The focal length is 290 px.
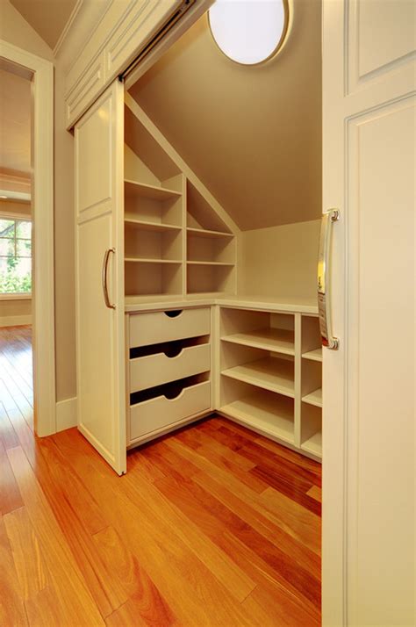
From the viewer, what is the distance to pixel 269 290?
2.31 metres

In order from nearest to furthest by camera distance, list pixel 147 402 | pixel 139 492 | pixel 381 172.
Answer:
1. pixel 381 172
2. pixel 139 492
3. pixel 147 402

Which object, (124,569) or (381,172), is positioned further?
(124,569)

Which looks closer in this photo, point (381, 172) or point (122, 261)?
point (381, 172)

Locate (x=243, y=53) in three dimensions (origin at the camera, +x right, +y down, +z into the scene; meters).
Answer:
(0.17, -1.21, 1.36)

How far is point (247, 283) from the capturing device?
2469mm

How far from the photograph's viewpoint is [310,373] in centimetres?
156

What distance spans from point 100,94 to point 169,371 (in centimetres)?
147

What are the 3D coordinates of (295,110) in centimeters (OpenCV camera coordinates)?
(43, -100, 144)

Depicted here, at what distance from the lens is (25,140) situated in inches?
148

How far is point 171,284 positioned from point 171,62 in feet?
4.16

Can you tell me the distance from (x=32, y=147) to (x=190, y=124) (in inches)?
37.6

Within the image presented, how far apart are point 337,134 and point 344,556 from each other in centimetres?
88

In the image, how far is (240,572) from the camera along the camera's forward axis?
3.08ft

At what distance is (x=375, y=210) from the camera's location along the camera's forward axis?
548 millimetres

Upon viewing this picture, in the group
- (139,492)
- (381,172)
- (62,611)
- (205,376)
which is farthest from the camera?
(205,376)

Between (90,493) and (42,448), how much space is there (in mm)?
557

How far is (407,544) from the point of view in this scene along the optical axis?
527 mm

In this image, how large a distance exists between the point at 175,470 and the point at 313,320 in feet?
3.42

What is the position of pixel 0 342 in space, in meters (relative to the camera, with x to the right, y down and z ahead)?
(-3.10, 0.43, 4.35)

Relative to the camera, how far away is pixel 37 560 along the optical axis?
3.19 feet

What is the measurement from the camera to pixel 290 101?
142 cm

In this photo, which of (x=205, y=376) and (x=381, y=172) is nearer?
(x=381, y=172)
